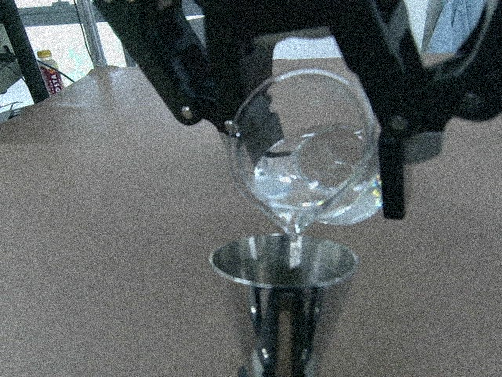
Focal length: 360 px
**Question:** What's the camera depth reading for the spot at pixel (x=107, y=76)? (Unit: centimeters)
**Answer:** 107.0 centimeters

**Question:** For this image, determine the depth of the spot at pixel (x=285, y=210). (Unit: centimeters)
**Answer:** 12.5 centimeters

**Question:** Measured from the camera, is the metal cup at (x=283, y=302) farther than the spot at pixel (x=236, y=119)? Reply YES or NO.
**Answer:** NO

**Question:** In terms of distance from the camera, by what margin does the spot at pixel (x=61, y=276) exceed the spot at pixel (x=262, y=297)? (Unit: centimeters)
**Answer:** 26.3 centimeters

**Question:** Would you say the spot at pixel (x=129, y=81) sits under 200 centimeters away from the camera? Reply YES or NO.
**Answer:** YES

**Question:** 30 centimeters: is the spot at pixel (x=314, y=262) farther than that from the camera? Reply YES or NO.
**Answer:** NO

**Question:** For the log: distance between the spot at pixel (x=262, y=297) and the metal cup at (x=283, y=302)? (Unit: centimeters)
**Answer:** 0.6 centimeters

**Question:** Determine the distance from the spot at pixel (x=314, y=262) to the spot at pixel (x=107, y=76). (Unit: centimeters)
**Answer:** 109.7 centimeters

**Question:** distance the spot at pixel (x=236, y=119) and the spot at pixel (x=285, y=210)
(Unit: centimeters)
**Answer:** 3.7 centimeters

